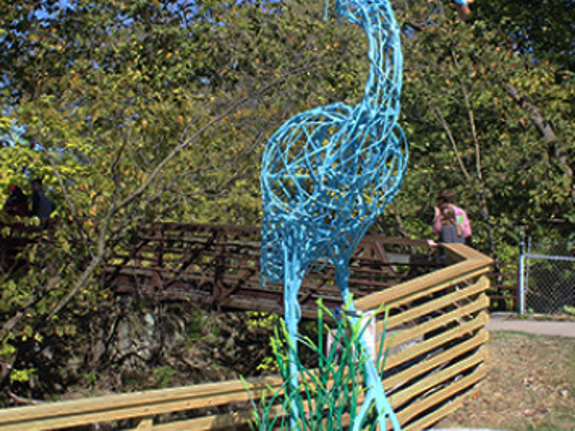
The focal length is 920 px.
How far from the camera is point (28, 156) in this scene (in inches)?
352

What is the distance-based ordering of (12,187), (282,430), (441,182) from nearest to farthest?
1. (282,430)
2. (12,187)
3. (441,182)

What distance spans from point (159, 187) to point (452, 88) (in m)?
9.28

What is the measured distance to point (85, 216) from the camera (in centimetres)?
810

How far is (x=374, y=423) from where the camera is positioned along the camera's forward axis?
5.27 m

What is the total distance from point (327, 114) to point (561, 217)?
11.1 meters

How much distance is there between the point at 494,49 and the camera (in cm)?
1635

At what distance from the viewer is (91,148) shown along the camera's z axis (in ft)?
27.6

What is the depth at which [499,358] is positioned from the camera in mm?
8809

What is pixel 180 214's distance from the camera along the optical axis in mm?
11813

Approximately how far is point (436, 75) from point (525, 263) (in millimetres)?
4119

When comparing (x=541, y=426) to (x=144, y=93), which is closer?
(x=541, y=426)

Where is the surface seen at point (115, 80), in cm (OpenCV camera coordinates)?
(-204, -161, 1087)

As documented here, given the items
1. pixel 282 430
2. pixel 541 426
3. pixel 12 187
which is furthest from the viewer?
pixel 12 187

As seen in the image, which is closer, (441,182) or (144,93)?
(144,93)

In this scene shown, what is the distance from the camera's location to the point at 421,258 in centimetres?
1160

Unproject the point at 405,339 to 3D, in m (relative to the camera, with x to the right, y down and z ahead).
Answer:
(0.90, 0.94, 6.99)

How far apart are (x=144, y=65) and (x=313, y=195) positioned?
9413 millimetres

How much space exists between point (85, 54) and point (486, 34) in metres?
7.24

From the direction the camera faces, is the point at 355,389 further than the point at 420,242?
No

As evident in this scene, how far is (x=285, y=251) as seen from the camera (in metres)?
5.19

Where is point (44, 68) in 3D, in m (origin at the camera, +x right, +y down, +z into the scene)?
(-3.31, -2.00, 12.48)

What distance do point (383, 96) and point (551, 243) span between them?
9851mm
